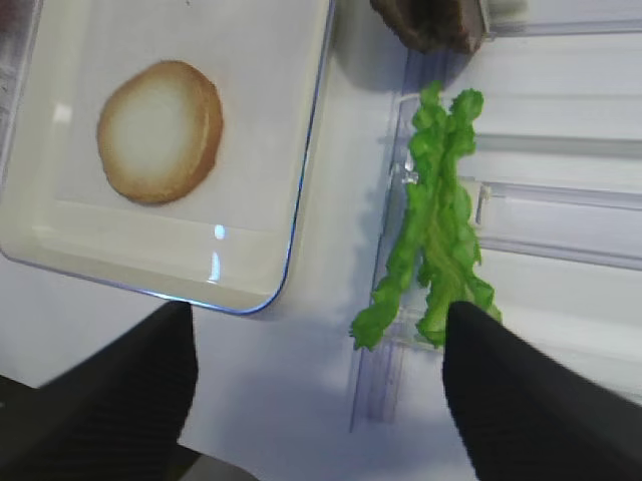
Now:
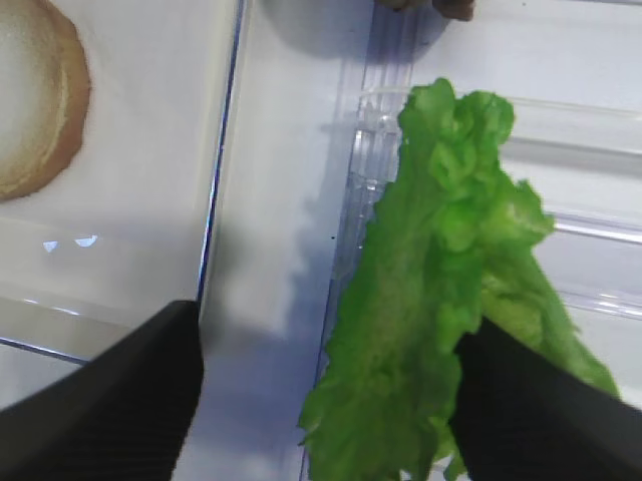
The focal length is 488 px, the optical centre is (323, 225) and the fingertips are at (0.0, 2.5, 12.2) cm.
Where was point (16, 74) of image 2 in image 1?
[176, 118]
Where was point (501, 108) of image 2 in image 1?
[474, 96]
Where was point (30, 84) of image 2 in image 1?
[184, 124]
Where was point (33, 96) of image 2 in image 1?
[186, 131]
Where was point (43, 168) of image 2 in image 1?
[190, 177]
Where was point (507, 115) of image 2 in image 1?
[478, 100]
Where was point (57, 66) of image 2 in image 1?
[203, 111]
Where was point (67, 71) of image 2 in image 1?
[209, 113]
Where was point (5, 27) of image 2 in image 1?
[172, 89]
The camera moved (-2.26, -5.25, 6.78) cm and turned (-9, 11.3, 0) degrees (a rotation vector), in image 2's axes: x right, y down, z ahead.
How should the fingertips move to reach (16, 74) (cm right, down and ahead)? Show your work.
Same point in image 1: (176, 118)
Lens distortion: small
With the camera's turn undone = (176, 118) rotated by (9, -11.3, 0) degrees = (51, 20)
Shift in y = 20 − 74 = -54 px
Pixels from centre = 20 − 225 = -205 px
Depth = (focal length × move down − pixels from centre × move ahead) / shift = (488 × (-5.25) − (-205) × 6.78) / (-54) = (-2562 − (-1389.9)) / (-54) = -1172.1 / (-54) = 21.7 cm
Right of the camera ≈ -13.5 cm
Down from the camera ≈ -6.6 cm
Offset = (right, down, depth) − fingertips = (-13.5, -6.6, 21.7) − (0.0, 2.5, 12.2) = (-13.5, -9.1, 9.5) cm
Between the fingers? no
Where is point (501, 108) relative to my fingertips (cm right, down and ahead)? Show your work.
Same point in image 1: (474, 96)
Lens distortion: small
With the camera's turn undone = (474, 96) rotated by (9, -11.3, 0) degrees = (379, 17)
Shift in x = 379 − 501 = -122 px
Pixels from centre = 379 − 323 = 56 px
Depth = (focal length × move right − pixels from centre × move ahead) / shift = (488 × (-2.26) − 56 × 6.78) / (-122) = (-1102.88 − 379.68) / (-122) = -1482.56 / (-122) = 12.2 cm
Right of the camera = (x − centre x) × depth / focal length = (501 − 323) × 12.2 / 488 = 4.5 cm
Down from the camera = (y − centre y) × depth / focal length = (108 − 225) × 12.2 / 488 = -2.9 cm
Offset = (right, down, depth) − fingertips = (4.5, -2.9, 12.2) − (0.0, 2.5, 12.2) = (4.5, -5.4, 0.0) cm
Between the fingers? no
